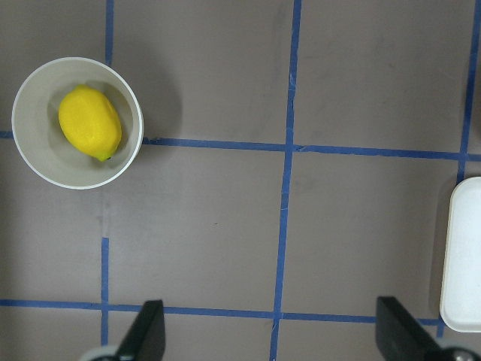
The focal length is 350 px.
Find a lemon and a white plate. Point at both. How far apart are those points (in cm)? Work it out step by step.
Lemon: at (91, 127), depth ≈ 41.6 cm
White plate: at (461, 278), depth ≈ 49.1 cm
Gap across the image ≈ 52.9 cm
Depth gap = 49.1 − 41.6 = 7.5 cm
Straight-line distance = √(gap across the image² + depth gap²) = √(52.9² + 7.5²) = 53.4 cm
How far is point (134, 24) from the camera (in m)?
0.455
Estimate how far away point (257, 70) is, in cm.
46.1
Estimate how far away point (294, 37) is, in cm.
45.6
